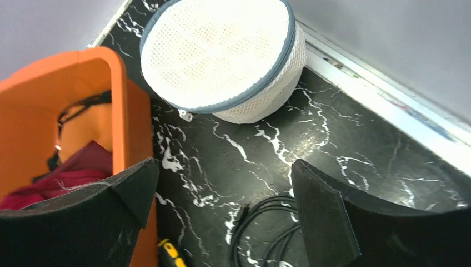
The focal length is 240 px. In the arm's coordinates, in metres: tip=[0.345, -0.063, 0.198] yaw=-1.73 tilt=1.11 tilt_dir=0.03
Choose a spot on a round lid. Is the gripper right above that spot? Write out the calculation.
Round lid: pixel (216, 43)
Going straight down, the gripper lands at: (277, 174)
Error right in the image ~ -0.034 m
Error up in the image ~ 0.127 m
Image right, in the arm's axes = (cos(yaw), sin(yaw)) = (cos(-1.73), sin(-1.73)) = (-0.159, -0.987)
Image up, in the arm's axes = (-sin(yaw), cos(yaw)) = (0.987, -0.159)
Move = error right * image right + error up * image up = -0.034 * (-0.159, -0.987) + 0.127 * (0.987, -0.159) = (0.131, 0.013) m
Target = tip + move = (0.345, -0.063) + (0.131, 0.013) = (0.476, -0.050) m
Length of the move = sqrt(0.131**2 + 0.013**2) = 0.132 m
Lined up (within 0.02 m)? 0.132 >= 0.02, so no
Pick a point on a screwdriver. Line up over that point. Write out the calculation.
Screwdriver: pixel (167, 252)
Going straight down, the gripper lands at: (277, 174)
Error right in the image ~ -0.151 m
Error up in the image ~ -0.103 m
Image right, in the arm's axes = (cos(yaw), sin(yaw)) = (cos(-1.73), sin(-1.73)) = (-0.159, -0.987)
Image up, in the arm's axes = (-sin(yaw), cos(yaw)) = (0.987, -0.159)
Move = error right * image right + error up * image up = -0.151 * (-0.159, -0.987) + (-0.103) * (0.987, -0.159) = (-0.078, 0.165) m
Target = tip + move = (0.345, -0.063) + (-0.078, 0.165) = (0.267, 0.102) m
Length of the move = sqrt((-0.078)**2 + 0.165**2) = 0.183 m
Lined up already (within 0.02 m)? 0.183 >= 0.02, so no
